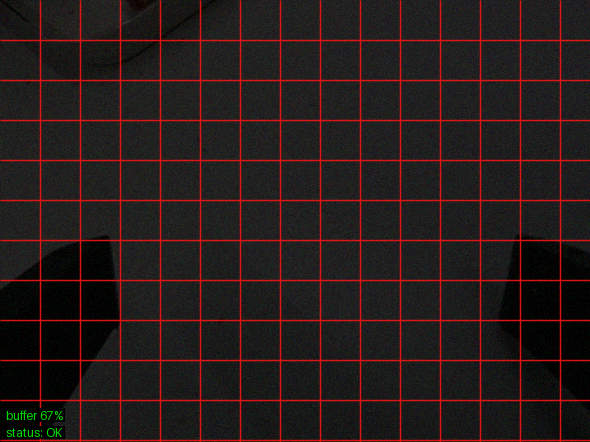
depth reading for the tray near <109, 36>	16.3 cm.
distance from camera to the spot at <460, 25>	15.9 cm.
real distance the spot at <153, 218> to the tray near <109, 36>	8.8 cm.
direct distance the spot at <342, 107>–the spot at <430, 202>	4.9 cm.
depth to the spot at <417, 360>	9.9 cm.
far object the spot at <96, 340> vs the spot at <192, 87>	The spot at <192, 87>.
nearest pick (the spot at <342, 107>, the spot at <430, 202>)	The spot at <430, 202>.
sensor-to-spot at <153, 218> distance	13.2 cm.
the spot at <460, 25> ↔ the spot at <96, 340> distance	16.5 cm.
